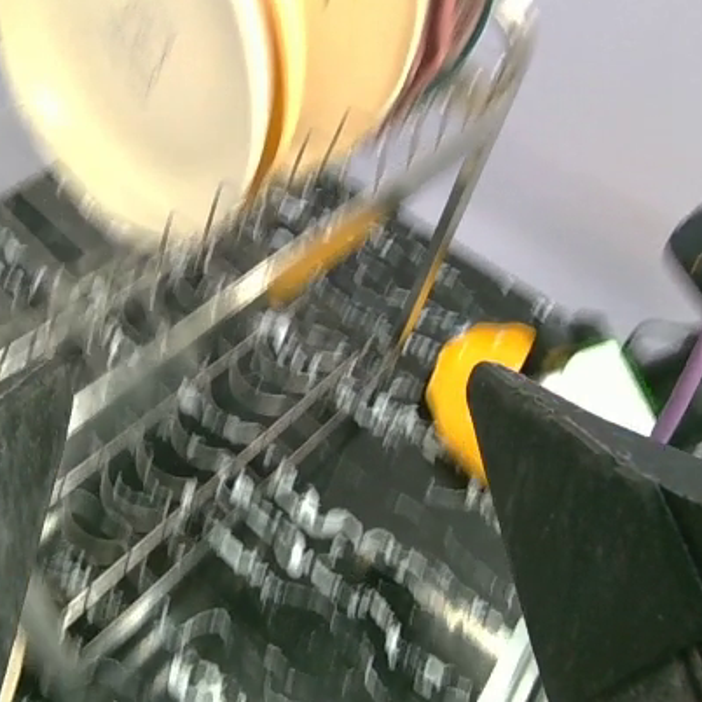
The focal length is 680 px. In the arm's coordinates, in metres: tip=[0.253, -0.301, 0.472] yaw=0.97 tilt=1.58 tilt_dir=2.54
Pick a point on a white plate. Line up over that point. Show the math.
White plate: at (131, 25)
Where the gripper would land: below the picture
Offset right in the picture ~ -0.067 m
Offset up in the picture ~ 0.230 m
Picture right, in the arm's axes = (cos(yaw), sin(yaw)) = (cos(0.97), sin(0.97)) = (0.565, 0.825)
Picture up, in the arm's axes = (-sin(yaw), cos(yaw)) = (-0.825, 0.565)
Move = offset right * picture right + offset up * picture up = -0.067 * (0.565, 0.825) + 0.230 * (-0.825, 0.565) = (-0.228, 0.075) m
New position = tip + move = (0.253, -0.301) + (-0.228, 0.075) = (0.025, -0.226) m
Distance to move = sqrt((-0.228)**2 + 0.075**2) = 0.240 m
Lined up already (within 0.02 m)? 0.240 >= 0.02, so no
